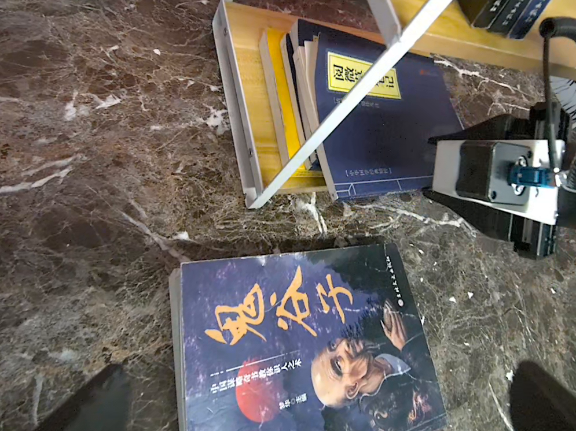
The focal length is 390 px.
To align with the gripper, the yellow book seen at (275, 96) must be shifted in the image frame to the right.
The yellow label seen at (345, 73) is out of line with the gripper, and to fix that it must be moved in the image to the left.
